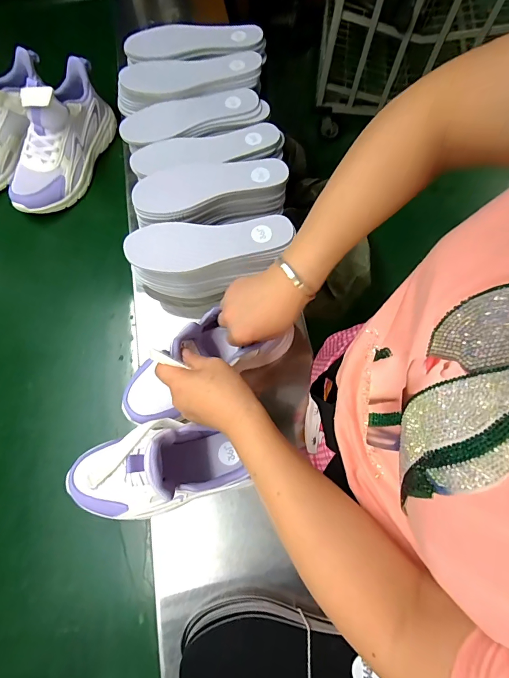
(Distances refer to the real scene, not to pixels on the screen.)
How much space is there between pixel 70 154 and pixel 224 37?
1.117ft

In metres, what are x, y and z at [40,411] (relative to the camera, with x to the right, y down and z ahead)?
(-0.296, 0.100, 0.486)

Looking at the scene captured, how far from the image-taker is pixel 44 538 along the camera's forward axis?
43.0 centimetres

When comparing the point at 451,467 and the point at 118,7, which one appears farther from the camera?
the point at 118,7

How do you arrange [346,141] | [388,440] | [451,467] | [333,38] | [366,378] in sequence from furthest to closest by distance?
1. [346,141]
2. [333,38]
3. [366,378]
4. [388,440]
5. [451,467]

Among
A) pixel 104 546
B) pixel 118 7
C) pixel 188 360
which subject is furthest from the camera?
pixel 118 7

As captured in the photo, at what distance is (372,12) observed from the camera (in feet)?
4.191

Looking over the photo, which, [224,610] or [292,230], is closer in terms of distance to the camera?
[224,610]

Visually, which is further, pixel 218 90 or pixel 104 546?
pixel 218 90

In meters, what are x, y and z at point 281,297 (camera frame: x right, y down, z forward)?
(0.025, -0.040, 0.345)

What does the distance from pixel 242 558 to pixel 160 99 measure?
69.5cm

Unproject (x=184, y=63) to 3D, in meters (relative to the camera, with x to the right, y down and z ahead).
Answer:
(-0.120, -0.467, 0.607)

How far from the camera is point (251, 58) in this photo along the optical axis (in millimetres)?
614

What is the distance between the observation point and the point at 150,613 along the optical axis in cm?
41.7

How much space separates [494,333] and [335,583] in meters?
0.188

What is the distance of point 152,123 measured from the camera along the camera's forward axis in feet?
1.827

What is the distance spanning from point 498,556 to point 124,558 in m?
0.417

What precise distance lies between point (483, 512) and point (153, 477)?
25.0cm

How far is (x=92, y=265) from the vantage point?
611 millimetres

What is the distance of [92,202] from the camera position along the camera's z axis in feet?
2.109

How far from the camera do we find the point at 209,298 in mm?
523

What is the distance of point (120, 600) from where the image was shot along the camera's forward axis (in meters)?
0.420

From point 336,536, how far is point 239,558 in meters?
0.210
